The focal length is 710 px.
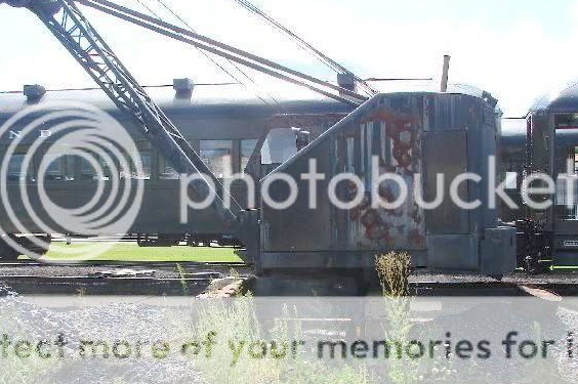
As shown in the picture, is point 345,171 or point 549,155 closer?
point 345,171

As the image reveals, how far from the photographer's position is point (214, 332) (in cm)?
647

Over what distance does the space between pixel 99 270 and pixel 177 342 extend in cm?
745

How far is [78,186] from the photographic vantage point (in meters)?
15.9

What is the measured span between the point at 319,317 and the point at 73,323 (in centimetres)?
296

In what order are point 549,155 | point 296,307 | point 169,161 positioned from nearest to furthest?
point 296,307 < point 169,161 < point 549,155

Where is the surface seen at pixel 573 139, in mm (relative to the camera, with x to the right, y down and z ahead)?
(5551, -1018, 13792)

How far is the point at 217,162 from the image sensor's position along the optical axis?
15.4 metres

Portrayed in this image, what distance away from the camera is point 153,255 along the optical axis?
60.2ft

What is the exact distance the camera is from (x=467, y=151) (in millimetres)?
7329

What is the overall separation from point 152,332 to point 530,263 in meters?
7.42

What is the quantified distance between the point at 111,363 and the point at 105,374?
24 centimetres

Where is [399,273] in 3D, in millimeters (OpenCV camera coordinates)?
(1103, 821, 7036)

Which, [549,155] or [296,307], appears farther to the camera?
[549,155]

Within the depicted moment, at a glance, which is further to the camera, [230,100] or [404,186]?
[230,100]

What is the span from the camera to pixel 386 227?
290 inches

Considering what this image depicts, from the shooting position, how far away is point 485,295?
818 centimetres

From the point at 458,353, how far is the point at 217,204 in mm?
3654

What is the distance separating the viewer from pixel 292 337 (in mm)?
7125

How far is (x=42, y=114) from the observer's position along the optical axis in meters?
16.6

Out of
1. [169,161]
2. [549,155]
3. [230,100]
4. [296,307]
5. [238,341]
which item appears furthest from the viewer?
[230,100]

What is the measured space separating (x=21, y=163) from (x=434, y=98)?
1192 cm

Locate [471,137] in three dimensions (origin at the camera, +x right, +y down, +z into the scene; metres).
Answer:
(1.90, -0.56, 7.36)
